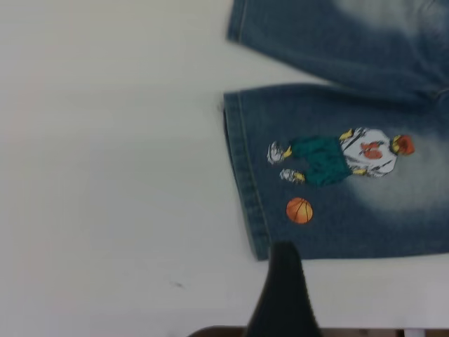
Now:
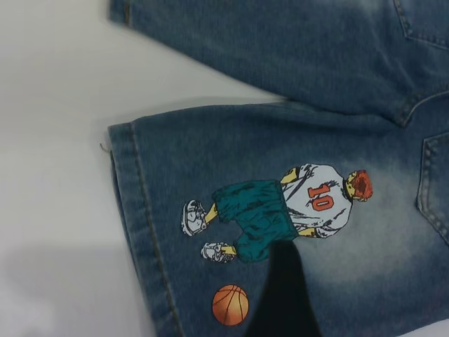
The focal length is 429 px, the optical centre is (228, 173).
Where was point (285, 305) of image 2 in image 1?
on the gripper
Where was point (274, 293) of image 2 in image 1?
on the gripper
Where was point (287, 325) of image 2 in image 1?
on the gripper
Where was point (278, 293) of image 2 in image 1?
on the gripper
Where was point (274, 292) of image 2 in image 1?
on the gripper
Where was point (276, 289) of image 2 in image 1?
on the gripper
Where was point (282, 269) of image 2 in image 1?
on the gripper
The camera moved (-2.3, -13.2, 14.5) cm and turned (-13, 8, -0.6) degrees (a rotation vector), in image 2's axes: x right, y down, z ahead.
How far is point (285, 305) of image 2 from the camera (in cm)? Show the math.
Same point in image 1: it moves with the camera, so can't triangulate
Depth by eye ≈ 9.1 cm
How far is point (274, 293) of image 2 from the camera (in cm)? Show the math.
Same point in image 1: it moves with the camera, so can't triangulate
Depth by eye ≈ 9.7 cm
